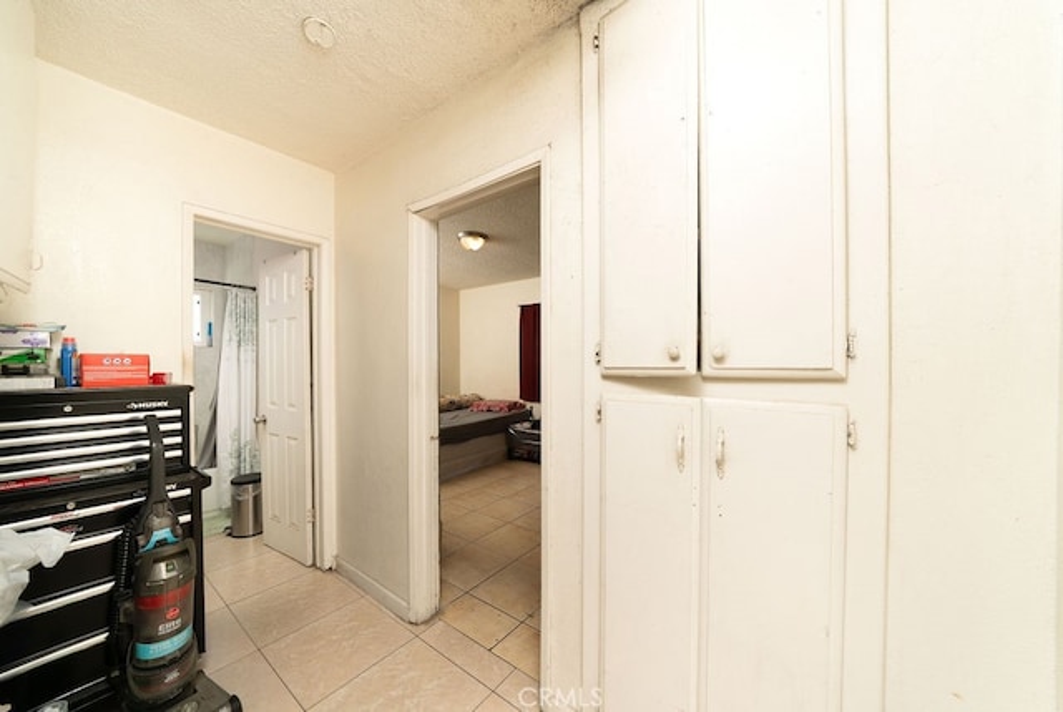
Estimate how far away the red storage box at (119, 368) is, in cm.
150.1
